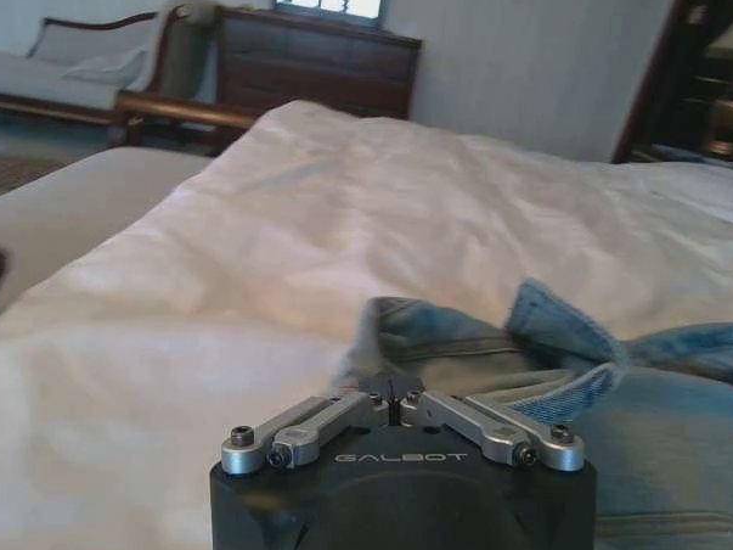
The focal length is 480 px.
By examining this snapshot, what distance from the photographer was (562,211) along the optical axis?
2.751 feet

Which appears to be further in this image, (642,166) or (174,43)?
(174,43)

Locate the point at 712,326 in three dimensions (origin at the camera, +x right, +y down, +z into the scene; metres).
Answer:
(0.297, 0.044, 0.412)

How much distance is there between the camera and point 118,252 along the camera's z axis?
418 mm

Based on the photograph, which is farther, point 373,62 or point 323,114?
point 373,62

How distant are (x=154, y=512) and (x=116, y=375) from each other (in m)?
0.089

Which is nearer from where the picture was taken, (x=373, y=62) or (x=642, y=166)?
(x=642, y=166)

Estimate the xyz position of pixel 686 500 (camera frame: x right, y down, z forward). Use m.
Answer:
(0.190, 0.134, 0.286)

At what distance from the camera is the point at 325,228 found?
0.560 m

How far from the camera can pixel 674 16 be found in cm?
304.8

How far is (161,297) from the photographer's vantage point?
1.220 feet

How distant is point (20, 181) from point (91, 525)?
2541mm

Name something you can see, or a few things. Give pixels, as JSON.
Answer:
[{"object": "denim", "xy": [553, 354]}]

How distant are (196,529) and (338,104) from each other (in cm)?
287.7

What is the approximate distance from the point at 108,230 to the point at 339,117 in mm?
683

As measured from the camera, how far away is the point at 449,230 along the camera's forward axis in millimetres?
629

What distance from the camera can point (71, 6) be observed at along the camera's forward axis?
9.875ft

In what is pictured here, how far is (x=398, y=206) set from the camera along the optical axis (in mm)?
703
